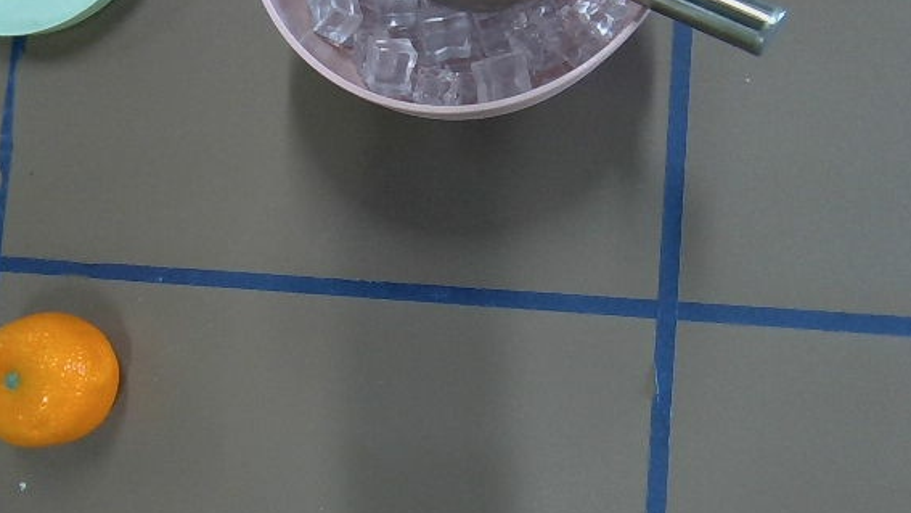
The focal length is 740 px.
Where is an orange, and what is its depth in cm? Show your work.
Position in the image: (45, 369)
Edge pixels: (30, 315), (62, 443)
Size in the image = sqrt((62 - 30)^2 + (443 - 315)^2) = 132 px
Physical size: about 7.3 cm
Distance = focal length * physical size / size in the image = 740 * 7.3 / 132 = 40.9 cm
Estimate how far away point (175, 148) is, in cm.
44.8
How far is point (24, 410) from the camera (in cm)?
39.3
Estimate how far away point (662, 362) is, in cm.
39.3
